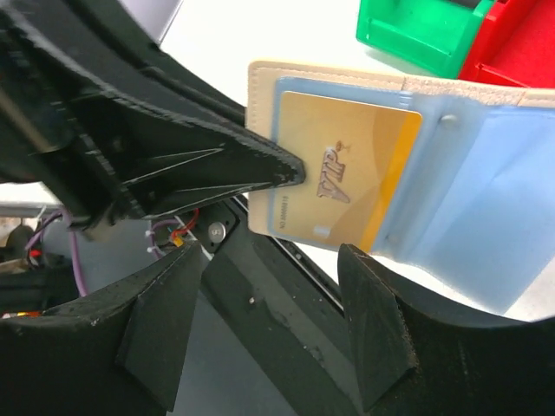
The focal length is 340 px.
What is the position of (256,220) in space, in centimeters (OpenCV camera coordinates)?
(-1.1, 0.8, 19.0)

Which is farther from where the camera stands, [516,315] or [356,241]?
[516,315]

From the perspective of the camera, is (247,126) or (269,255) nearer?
(247,126)

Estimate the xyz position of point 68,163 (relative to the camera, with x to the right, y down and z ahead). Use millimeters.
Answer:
(-87, -18, 142)

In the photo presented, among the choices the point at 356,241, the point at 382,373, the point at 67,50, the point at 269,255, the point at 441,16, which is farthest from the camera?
the point at 269,255

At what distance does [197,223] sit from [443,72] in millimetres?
363

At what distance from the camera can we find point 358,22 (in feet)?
1.184

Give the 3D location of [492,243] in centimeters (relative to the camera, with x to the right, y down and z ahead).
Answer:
(9.3, 1.6, 14.6)

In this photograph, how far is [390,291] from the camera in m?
0.089

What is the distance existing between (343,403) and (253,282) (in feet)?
0.584

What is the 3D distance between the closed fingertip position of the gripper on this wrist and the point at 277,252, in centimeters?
29.6

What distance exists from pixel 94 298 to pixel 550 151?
0.156 metres

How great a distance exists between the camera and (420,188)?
5.62 inches

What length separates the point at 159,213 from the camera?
0.165 meters

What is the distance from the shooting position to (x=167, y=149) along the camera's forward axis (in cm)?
15.2

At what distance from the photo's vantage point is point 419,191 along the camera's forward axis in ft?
0.473

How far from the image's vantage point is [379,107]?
0.410 ft

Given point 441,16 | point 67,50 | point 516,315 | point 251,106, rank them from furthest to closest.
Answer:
point 441,16, point 516,315, point 251,106, point 67,50

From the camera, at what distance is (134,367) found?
0.260ft

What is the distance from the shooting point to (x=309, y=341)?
0.413 m

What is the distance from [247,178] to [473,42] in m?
0.258

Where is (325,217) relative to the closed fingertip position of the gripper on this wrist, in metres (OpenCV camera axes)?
(0.028, -0.013, 0.020)

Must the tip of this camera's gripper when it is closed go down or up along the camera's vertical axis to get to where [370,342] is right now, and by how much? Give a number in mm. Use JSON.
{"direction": "down", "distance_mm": 22}

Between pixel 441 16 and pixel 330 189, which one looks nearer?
pixel 330 189

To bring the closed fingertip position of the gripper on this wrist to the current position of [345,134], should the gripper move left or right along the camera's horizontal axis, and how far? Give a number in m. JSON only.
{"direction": "right", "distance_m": 0.031}

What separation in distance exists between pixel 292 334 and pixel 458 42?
357 millimetres

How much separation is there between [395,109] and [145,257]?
522mm
